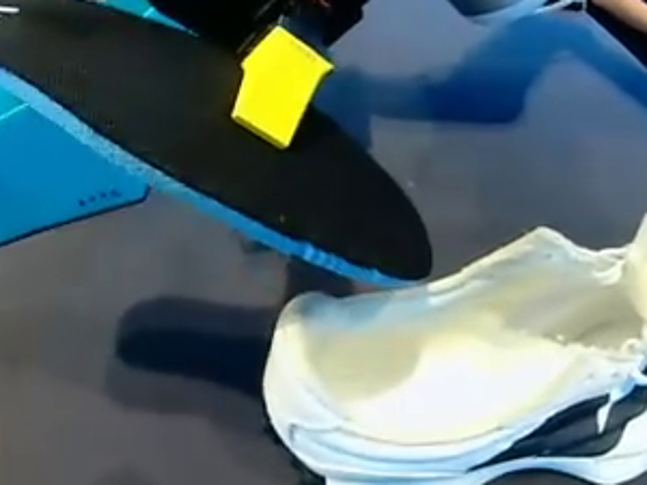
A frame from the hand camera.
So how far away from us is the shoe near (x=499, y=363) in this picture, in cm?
22.2

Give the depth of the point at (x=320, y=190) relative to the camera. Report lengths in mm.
139

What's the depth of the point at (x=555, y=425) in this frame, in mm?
158

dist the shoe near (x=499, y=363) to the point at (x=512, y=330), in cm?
2.0

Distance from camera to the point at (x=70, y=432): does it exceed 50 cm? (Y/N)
N.

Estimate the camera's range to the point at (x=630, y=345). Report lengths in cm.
14.8

